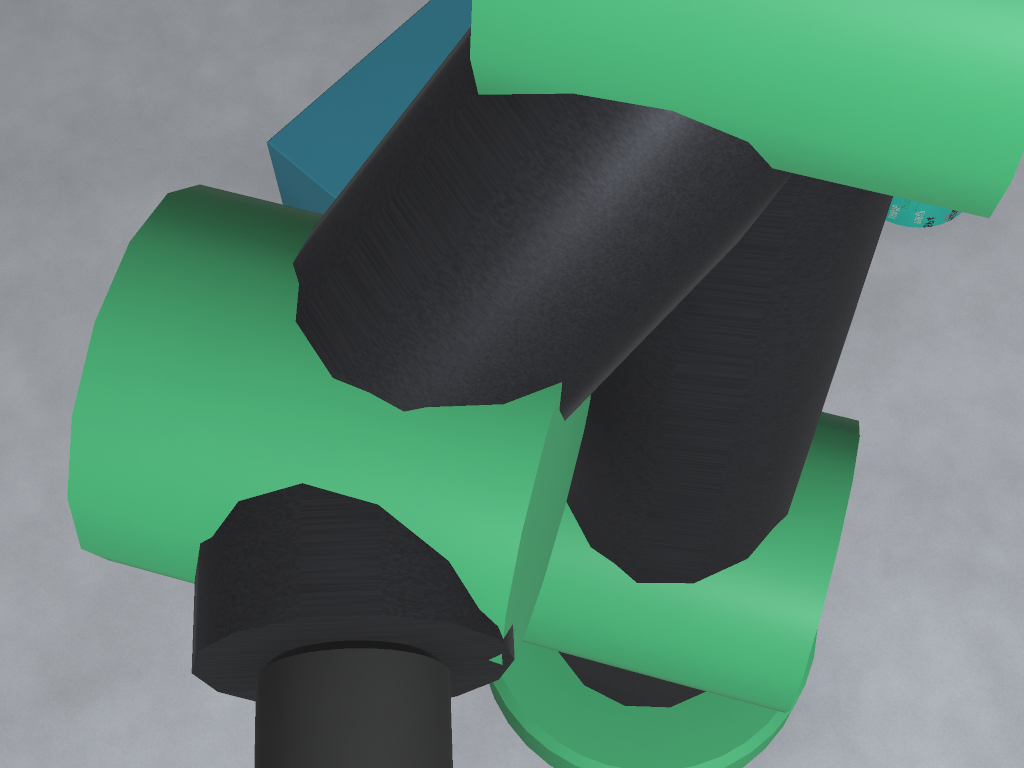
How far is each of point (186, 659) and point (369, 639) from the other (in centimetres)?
35.1

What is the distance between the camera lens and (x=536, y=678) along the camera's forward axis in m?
0.723

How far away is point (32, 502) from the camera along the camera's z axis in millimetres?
797

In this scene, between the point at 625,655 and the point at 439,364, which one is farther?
the point at 625,655

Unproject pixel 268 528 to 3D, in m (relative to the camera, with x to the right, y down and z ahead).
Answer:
(-0.061, 0.036, 0.433)

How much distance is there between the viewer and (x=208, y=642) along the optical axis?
0.434m

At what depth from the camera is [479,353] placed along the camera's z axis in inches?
16.48

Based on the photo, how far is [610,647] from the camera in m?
0.612

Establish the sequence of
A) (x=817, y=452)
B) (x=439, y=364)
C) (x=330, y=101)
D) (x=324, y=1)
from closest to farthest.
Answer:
(x=439, y=364) → (x=817, y=452) → (x=330, y=101) → (x=324, y=1)

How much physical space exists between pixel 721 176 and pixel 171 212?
0.156 meters

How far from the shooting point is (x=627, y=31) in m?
0.362

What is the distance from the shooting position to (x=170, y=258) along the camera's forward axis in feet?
1.470

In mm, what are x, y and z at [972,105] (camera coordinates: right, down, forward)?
(93, -56, 352)

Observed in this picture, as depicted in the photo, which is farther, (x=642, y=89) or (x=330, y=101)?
(x=330, y=101)

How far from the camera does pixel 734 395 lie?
0.486 metres

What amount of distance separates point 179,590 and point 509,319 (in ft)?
1.344

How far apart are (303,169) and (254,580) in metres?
0.403

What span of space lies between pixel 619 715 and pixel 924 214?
0.291 metres

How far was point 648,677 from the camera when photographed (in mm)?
677

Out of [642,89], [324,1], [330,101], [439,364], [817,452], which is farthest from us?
[324,1]

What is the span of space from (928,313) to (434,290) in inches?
18.56

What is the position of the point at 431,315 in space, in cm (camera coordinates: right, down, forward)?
(-1.9, -1.6, 41.7)
